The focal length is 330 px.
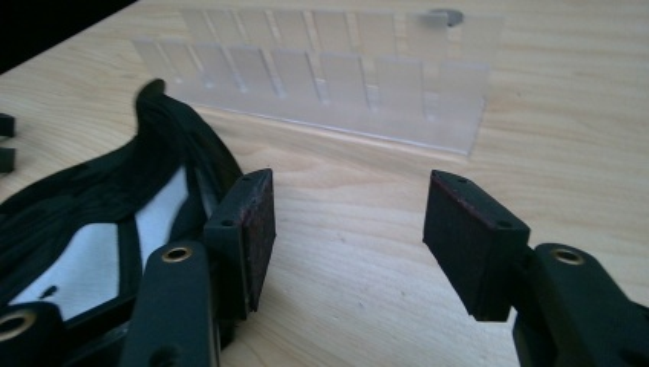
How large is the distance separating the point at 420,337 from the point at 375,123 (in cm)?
14.3

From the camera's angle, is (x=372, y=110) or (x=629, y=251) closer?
(x=629, y=251)

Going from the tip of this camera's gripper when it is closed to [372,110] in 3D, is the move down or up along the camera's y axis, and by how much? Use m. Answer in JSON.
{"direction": "up", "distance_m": 0.057}

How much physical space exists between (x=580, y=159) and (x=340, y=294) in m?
0.174

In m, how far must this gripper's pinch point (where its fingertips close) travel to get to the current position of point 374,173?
0.120

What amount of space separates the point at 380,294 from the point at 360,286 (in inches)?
0.44

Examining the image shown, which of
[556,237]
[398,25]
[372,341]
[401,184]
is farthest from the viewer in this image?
[398,25]

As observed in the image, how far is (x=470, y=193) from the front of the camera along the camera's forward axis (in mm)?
88

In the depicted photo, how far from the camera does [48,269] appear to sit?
0.200 meters

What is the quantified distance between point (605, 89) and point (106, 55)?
0.558 meters

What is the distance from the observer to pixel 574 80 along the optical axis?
0.261 m

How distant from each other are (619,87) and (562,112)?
5.2 centimetres

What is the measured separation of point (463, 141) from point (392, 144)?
0.158ft

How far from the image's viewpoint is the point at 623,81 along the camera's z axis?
251mm

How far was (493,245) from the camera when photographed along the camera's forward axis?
2.86 inches

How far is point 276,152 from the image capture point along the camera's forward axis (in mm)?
260

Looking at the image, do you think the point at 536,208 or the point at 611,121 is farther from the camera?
the point at 611,121

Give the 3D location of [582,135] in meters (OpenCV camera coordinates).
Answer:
(0.174, -0.032, 0.222)

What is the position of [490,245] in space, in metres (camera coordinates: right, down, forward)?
(0.037, 0.014, 0.073)

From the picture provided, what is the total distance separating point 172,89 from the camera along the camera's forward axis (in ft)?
1.046

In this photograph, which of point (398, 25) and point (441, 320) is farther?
point (398, 25)

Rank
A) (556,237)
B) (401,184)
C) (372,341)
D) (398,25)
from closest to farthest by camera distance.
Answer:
(372,341) → (556,237) → (401,184) → (398,25)

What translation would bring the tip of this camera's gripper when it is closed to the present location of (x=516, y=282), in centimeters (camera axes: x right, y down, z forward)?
(3.4, 1.5, -4.0)

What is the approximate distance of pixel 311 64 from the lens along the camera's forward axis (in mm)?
227

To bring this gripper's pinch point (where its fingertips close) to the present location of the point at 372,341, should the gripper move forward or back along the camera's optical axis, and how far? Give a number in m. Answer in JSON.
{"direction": "forward", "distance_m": 0.046}

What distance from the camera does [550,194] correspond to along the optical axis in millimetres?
196

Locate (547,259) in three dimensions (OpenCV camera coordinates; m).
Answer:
(0.045, 0.015, 0.067)
